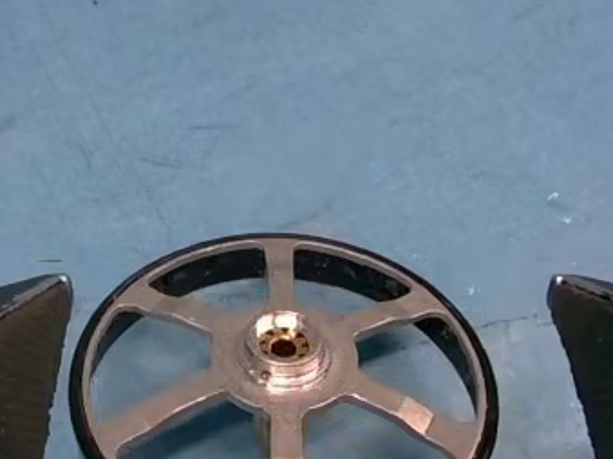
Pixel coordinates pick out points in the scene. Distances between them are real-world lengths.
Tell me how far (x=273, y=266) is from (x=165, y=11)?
13.5 cm

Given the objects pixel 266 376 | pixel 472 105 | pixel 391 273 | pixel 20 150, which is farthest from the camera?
pixel 472 105

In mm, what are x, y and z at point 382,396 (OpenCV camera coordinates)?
(15, 34, 144)

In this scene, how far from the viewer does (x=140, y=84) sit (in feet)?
0.768

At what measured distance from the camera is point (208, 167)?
215mm

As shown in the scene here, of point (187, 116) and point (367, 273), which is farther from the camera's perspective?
point (187, 116)

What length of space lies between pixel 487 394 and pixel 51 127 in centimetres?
15.1

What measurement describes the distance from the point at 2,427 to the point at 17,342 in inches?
0.42

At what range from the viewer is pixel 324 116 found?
234 mm

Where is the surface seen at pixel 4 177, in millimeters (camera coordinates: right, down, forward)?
(-89, -15, 203)

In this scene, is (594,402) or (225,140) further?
(225,140)

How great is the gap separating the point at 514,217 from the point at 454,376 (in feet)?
0.194

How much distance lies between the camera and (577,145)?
239mm

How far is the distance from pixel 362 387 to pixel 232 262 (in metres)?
0.047

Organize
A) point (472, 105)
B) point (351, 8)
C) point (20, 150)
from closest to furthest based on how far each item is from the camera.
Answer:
point (20, 150)
point (472, 105)
point (351, 8)

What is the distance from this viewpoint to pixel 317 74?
246mm

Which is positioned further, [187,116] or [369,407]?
[187,116]

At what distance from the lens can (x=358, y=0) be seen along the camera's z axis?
10.77 inches

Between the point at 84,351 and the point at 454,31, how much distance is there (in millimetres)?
187

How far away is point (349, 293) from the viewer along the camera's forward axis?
0.187 metres

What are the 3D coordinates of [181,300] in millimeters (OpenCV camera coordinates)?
(-28, 16, 157)

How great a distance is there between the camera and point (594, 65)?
26.4cm

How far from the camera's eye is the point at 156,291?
159mm
